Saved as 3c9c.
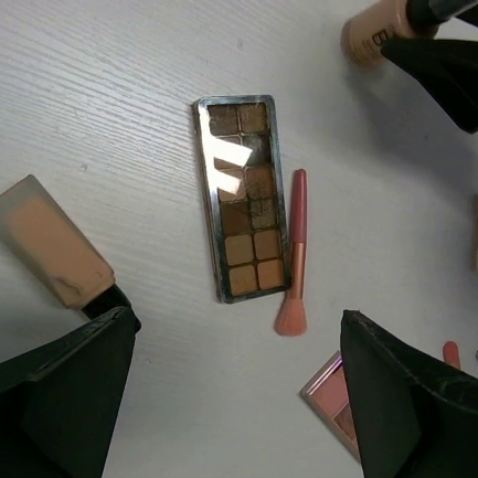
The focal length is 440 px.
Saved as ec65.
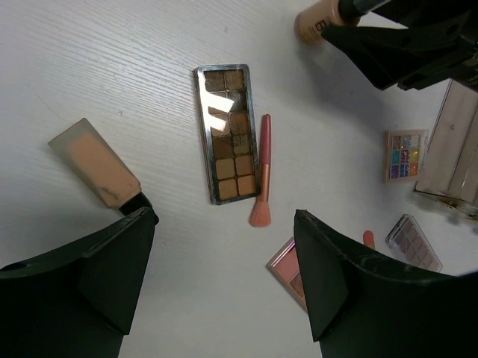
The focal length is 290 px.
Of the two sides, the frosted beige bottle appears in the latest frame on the right.
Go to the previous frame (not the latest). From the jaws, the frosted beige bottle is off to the right as seen in the photo.
